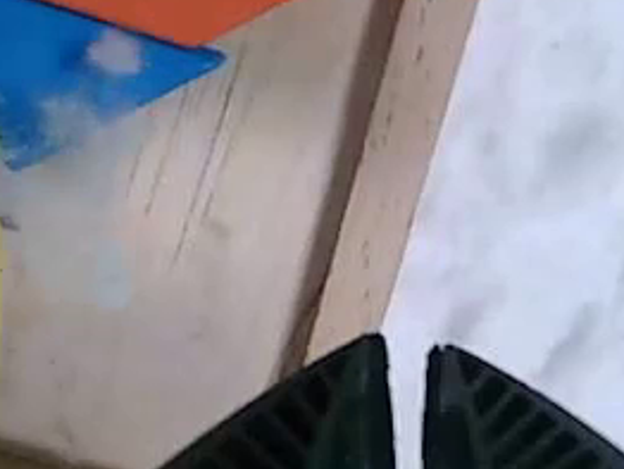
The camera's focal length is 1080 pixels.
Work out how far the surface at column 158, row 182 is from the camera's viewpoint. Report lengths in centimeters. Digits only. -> 17.4
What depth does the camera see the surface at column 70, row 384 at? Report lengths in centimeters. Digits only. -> 18.7
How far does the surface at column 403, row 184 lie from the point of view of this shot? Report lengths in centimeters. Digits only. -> 16.8
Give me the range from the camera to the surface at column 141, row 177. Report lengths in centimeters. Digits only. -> 17.4
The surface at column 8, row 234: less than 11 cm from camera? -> No.
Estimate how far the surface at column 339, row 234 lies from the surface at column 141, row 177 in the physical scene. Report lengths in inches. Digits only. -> 1.3
